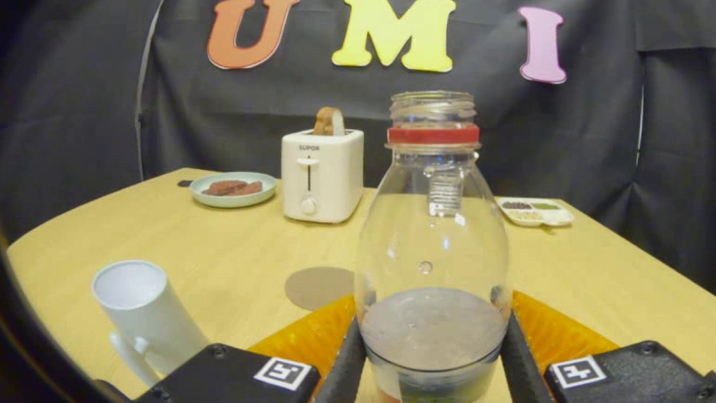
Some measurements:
### Guess how far pixel <534, 26> is from the lens. In inches, please. Answer in a sentence.
Measured from the camera, pixel <534, 26> is 26.2 inches away.

### Kindly provide the distance between the juice bottle at pixel <433, 267> and pixel <644, 201>. In inches, please. Answer in a sentence.
The actual distance between the juice bottle at pixel <433, 267> and pixel <644, 201> is close to 43.8 inches.

### Can you tell me which is farther away, the juice bottle at pixel <433, 267> or pixel <641, 1>? Answer in a sentence.
Ranking the juice bottle at pixel <433, 267> and pixel <641, 1> by depth, the farther comes out as pixel <641, 1>.

### The round coaster at pixel <318, 287> is how far from pixel <347, 371> in inches? Answer in a sentence.
The round coaster at pixel <318, 287> lies at a distance from pixel <347, 371> of about 9.4 inches.

### How far away does pixel <251, 99> sit from the point where this was shot in inches? Answer in a sentence.
From the viewpoint of this photo, pixel <251, 99> is 32.7 inches away.

### How far is the round coaster at pixel <318, 287> from where the picture was taken in inches? Answer in a sentence.
From where the picture was taken, the round coaster at pixel <318, 287> is about 12.9 inches away.

